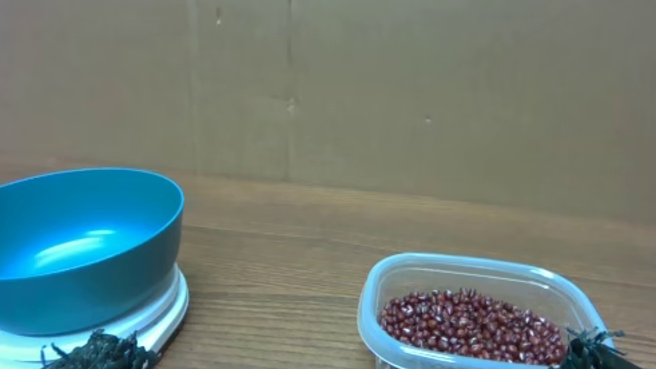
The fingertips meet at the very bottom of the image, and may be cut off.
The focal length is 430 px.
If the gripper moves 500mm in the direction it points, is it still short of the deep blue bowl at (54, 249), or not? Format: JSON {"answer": false}
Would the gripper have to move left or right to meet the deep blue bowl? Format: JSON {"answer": "left"}
